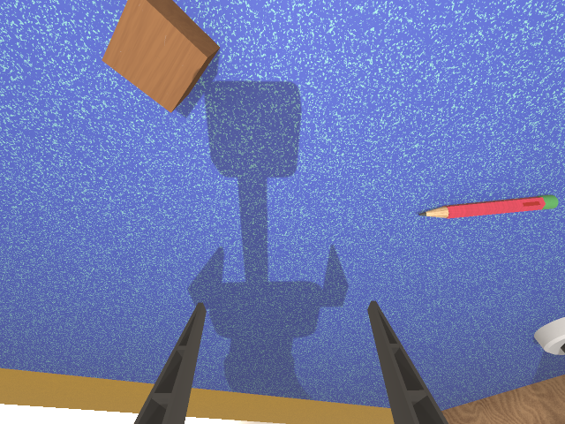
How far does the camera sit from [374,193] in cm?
18.4

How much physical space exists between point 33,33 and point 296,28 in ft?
0.412

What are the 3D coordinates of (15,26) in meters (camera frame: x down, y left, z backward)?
(-0.087, 0.126, -0.116)

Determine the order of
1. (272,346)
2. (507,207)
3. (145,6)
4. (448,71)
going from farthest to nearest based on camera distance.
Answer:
1. (272,346)
2. (507,207)
3. (448,71)
4. (145,6)

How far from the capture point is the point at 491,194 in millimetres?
187

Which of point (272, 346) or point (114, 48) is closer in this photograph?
point (114, 48)

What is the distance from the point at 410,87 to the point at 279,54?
0.243ft

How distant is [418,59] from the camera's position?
0.129 metres

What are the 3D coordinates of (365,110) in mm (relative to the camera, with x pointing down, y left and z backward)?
(-59, -49, -145)

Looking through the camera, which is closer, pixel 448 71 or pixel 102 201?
pixel 448 71

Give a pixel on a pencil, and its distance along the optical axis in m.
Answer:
[494, 207], 0.184 m

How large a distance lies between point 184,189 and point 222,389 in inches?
18.91

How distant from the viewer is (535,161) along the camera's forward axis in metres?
0.169

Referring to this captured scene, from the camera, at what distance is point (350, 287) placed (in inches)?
10.39

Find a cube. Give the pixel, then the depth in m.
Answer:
[160,50], 0.098 m

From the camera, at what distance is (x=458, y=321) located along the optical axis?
1.053 ft

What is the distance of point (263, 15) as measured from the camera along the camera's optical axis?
11.6 centimetres

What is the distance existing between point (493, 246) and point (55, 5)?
34.1cm

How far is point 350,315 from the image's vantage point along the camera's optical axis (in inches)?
11.97
